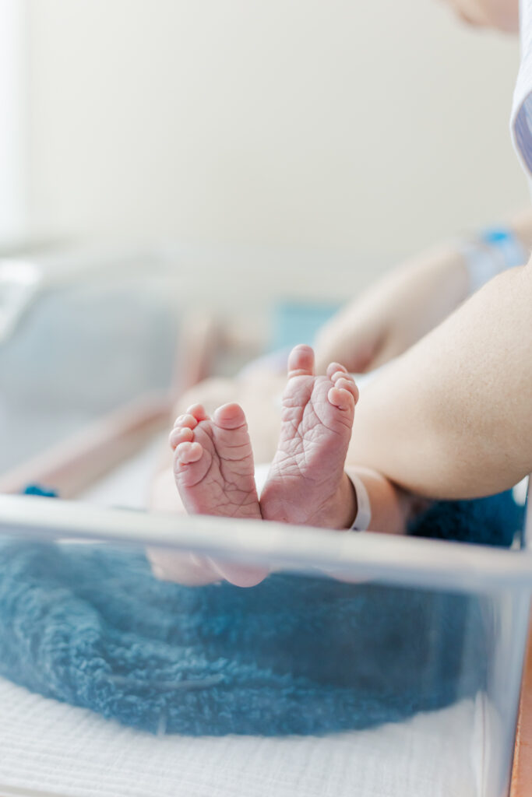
more remote of the spot at (x=323, y=605) and the white hospital id bracelet at (x=361, y=504): The white hospital id bracelet at (x=361, y=504).
the spot at (x=462, y=677) depth: 0.440 m.
the spot at (x=216, y=494) depth estimate: 0.483 m.
